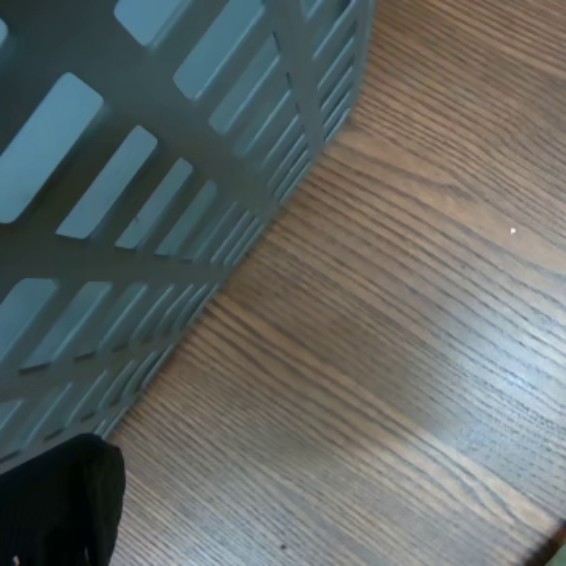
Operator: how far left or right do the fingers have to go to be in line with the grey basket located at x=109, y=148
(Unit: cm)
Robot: left: 5
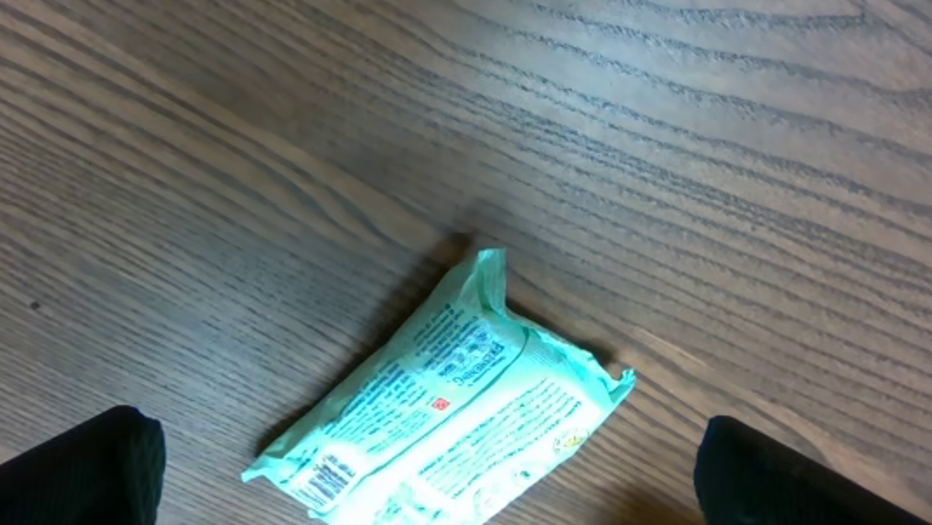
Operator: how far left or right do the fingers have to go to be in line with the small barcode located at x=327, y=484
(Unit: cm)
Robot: left: 3
